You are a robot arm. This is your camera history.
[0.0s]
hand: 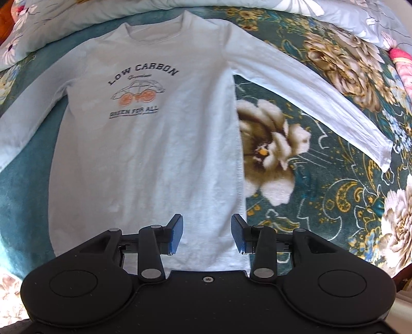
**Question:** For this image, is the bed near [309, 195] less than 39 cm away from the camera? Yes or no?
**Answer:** yes

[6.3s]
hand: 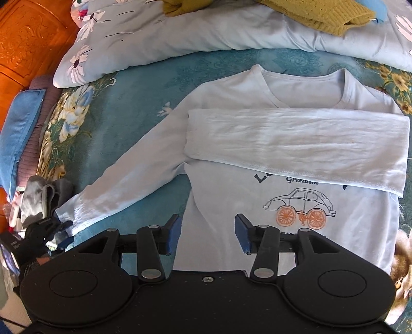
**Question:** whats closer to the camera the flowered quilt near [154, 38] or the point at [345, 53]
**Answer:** the point at [345, 53]

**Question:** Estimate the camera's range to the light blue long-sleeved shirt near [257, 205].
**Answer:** 24.2 cm

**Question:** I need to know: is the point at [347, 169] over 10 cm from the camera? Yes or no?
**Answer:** yes

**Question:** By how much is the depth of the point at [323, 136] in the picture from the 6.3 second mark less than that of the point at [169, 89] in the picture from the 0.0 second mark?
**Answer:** 5.4 cm

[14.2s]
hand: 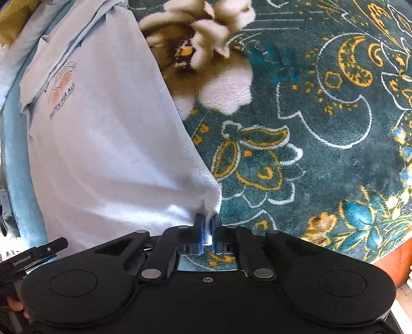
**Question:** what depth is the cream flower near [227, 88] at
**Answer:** 15.0 cm

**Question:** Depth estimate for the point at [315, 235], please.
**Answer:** 14.6 cm

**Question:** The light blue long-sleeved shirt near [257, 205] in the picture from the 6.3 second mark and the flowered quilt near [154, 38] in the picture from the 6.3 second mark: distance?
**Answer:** 38.8 cm

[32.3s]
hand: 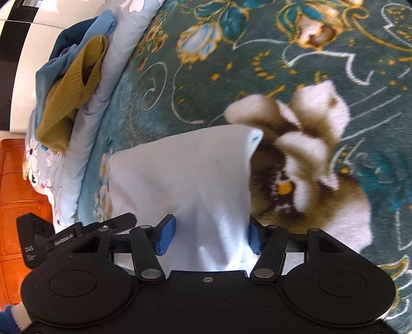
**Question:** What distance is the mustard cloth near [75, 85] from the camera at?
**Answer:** 29.2 cm

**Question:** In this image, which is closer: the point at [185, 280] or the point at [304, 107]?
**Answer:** the point at [185, 280]

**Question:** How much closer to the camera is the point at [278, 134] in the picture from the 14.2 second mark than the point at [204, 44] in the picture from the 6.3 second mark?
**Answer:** 17.0 cm

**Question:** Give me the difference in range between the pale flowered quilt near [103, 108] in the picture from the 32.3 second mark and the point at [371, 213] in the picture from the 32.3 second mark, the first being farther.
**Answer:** 28.7 cm

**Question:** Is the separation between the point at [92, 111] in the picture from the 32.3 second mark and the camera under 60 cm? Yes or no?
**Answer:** yes

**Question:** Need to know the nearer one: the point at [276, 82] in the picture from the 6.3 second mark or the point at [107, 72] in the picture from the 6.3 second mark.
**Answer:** the point at [276, 82] in the picture from the 6.3 second mark

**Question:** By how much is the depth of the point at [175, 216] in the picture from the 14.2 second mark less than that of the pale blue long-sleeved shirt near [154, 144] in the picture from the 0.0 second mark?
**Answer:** 10.4 cm

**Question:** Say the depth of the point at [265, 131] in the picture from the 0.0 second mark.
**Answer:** 27.6 cm

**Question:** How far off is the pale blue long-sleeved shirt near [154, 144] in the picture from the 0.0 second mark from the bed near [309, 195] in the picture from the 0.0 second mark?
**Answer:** 23.7 cm

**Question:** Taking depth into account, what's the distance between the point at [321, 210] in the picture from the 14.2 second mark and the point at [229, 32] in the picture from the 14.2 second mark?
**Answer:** 17.9 cm

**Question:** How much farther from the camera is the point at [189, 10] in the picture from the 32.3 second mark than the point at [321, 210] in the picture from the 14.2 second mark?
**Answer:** 7.4 cm

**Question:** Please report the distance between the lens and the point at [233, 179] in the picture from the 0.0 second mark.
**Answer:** 25.9 cm

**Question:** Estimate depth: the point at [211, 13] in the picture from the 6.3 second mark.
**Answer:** 28.5 cm

